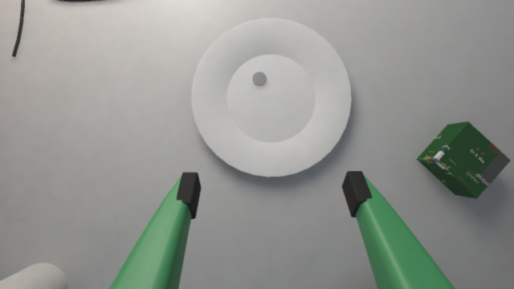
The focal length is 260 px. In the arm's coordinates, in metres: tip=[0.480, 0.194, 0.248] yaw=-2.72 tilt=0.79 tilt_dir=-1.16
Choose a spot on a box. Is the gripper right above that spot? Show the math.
Box: at (463, 160)
Spot straight below the gripper: (260, 165)
Gap right in the picture: about 0.261 m
Gap up in the picture: about 0.006 m
Picture right, in the arm's axes = (cos(yaw), sin(yaw)) = (cos(-2.72), sin(-2.72)) = (-0.912, -0.409)
Picture up, in the arm's axes = (-sin(yaw), cos(yaw)) = (0.409, -0.912)
Move = gap right * picture right + gap up * picture up = 0.261 * (-0.912, -0.409) + 0.006 * (0.409, -0.912) = (-0.236, -0.112) m
Target = tip + move = (0.480, 0.194) + (-0.236, -0.112) = (0.244, 0.082) m
Length of the move = sqrt((-0.236)^2 + (-0.112)^2) = 0.261 m
Lined up (within 0.02 m)? 0.261 >= 0.02, so no
